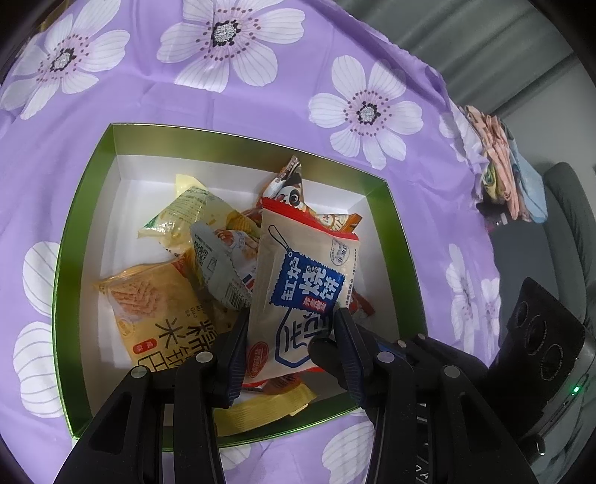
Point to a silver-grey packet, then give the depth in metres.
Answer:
(223, 260), 0.125 metres

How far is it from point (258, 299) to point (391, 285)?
172 mm

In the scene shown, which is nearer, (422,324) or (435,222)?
(422,324)

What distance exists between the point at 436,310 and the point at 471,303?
8.26 inches

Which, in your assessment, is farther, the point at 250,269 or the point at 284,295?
the point at 250,269

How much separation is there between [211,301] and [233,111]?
0.263 metres

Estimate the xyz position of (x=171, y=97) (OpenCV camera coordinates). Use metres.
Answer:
(-0.166, -0.209, 0.218)

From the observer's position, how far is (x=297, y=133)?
0.313 m

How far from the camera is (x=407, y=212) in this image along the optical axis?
0.359 meters

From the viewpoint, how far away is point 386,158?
39.4 cm

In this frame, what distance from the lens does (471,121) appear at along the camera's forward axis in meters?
0.470

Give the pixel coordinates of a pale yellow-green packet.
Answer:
(193, 219)

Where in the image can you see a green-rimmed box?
(89, 208)

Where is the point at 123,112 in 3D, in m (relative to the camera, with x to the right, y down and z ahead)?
(-0.203, -0.166, 0.173)

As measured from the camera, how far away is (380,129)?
38.8 centimetres

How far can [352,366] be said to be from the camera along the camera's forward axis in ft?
0.261

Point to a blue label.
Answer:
(310, 287)

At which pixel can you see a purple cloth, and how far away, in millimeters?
(156, 100), 202 millimeters

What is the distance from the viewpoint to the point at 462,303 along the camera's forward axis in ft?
1.227

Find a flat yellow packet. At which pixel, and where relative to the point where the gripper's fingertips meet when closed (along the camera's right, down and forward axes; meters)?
(260, 410), offset (-0.018, 0.044, -0.034)

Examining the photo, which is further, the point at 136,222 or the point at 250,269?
the point at 136,222

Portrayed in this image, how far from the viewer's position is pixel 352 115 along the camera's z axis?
364 mm

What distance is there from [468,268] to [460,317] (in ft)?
0.665
